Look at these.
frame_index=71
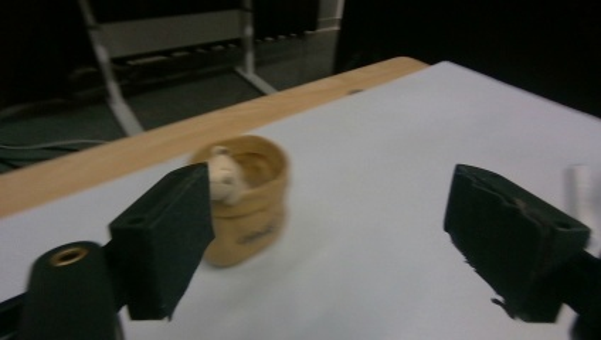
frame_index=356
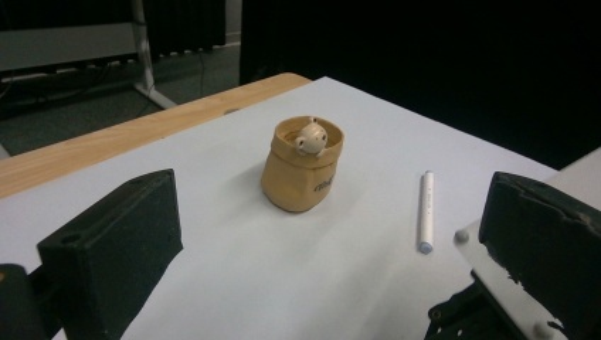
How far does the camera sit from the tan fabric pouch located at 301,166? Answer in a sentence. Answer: The estimated depth of the tan fabric pouch located at 301,166 from the camera is 0.298m.
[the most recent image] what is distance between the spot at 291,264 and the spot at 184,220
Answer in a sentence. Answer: The distance from the spot at 291,264 to the spot at 184,220 is 0.113m.
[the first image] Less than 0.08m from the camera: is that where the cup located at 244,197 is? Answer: nope
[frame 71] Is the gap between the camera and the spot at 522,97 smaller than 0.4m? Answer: nope
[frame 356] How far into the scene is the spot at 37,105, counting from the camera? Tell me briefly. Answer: Measured from the camera, the spot at 37,105 is 1.522m away.
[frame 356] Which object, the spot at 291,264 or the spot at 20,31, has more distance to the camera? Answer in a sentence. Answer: From the camera's viewpoint, the farther of the spot at 291,264 and the spot at 20,31 is the spot at 20,31.
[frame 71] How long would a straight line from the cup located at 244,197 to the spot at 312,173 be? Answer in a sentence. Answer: Going straight from the cup located at 244,197 to the spot at 312,173 covers 0.146m.
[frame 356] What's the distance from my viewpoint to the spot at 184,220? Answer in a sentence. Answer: The range from the camera to the spot at 184,220 is 0.301m.
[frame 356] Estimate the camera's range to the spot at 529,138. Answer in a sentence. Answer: The range from the camera to the spot at 529,138 is 0.987m.
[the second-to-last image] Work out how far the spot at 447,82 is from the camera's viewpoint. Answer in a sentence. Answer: Along the camera's viewing axis, the spot at 447,82 is 0.567m out.
